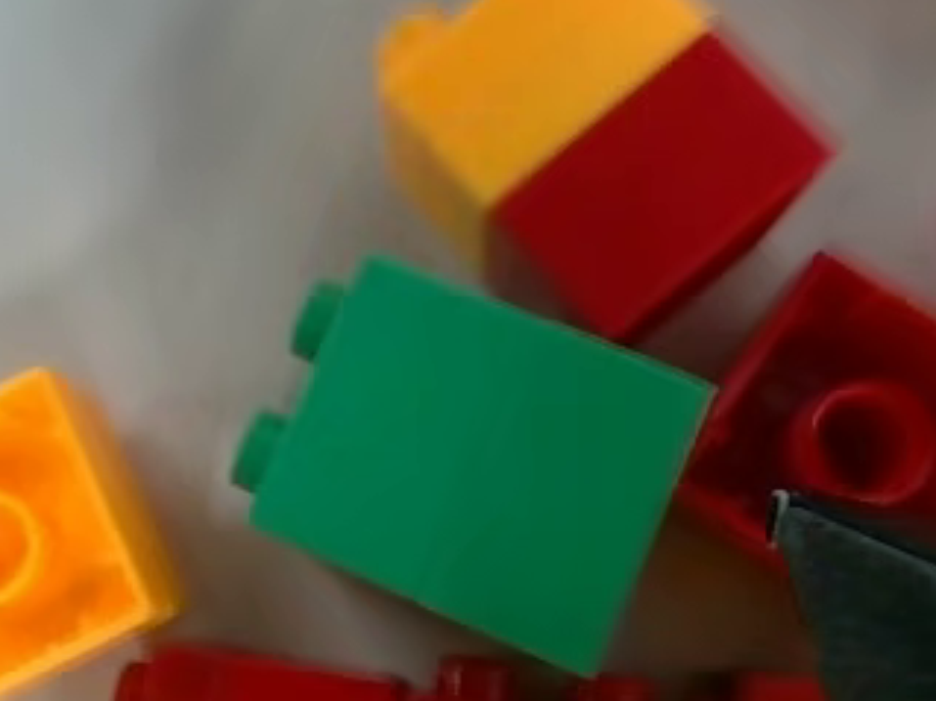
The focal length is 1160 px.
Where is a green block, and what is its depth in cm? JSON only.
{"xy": [476, 453], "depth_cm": 11.0}
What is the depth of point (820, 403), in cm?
11.8
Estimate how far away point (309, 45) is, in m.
0.146
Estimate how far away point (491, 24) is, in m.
0.118
